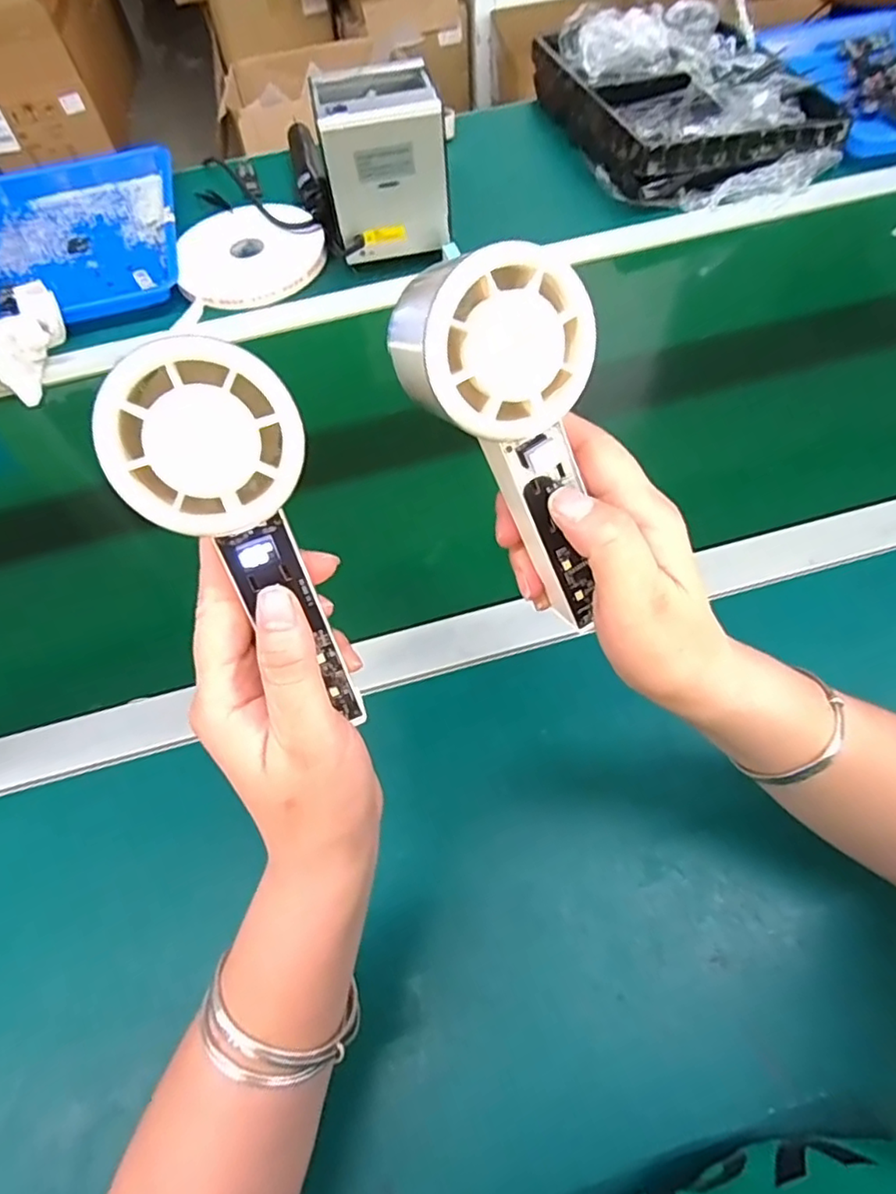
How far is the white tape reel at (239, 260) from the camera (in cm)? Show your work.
Edge pixels: (177, 279), (324, 235)
Physical size ≈ 17.8 cm
Size in the image = √((324 - 177)² + (279 - 235)²) = 153 px
Focal length ≈ 620 px
Depth = focal length × physical size / size in the image = 620 × 17.8 / 153 = 72.1 cm
